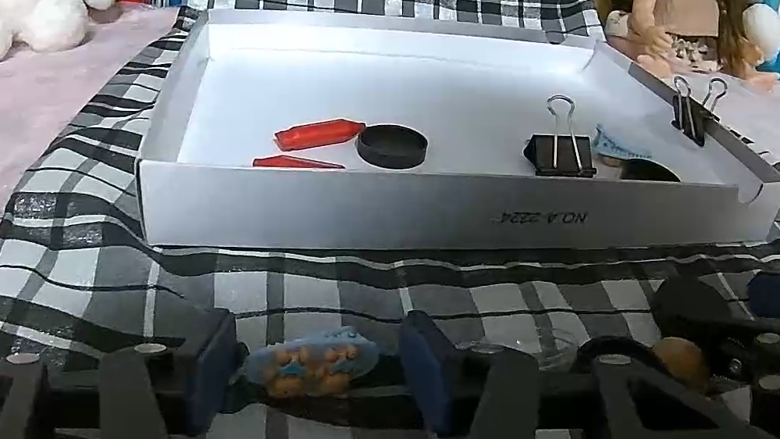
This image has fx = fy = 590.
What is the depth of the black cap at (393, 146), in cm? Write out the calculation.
True size ≈ 3.4 cm
Opposite edges: (356, 141), (426, 152)
Size in the image = sqrt((426 - 356)^2 + (152 - 141)^2) = 71 px
Distance from the camera = focal length * true size / size in the image = 590 * 3.4 / 71 = 28.3 cm
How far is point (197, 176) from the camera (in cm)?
19.6
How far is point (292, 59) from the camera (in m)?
0.39
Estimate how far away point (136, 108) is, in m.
0.32
